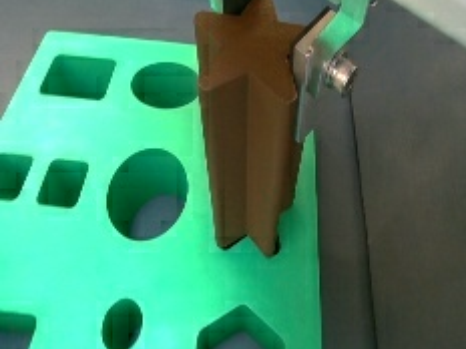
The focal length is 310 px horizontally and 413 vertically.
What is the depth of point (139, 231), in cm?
23.8
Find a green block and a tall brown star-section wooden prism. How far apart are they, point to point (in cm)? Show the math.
Green block: pixel (89, 135), depth ≈ 22.3 cm
Tall brown star-section wooden prism: pixel (250, 99), depth ≈ 12.2 cm
Difference across the image ≈ 11.6 cm
Depth difference = 22.3 - 12.2 = 10.1 cm
Straight-line distance = √(difference across the image² + depth difference²) = √(11.6² + 10.1²) = 15.4 cm
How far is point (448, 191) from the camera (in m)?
0.211
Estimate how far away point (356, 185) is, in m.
0.275
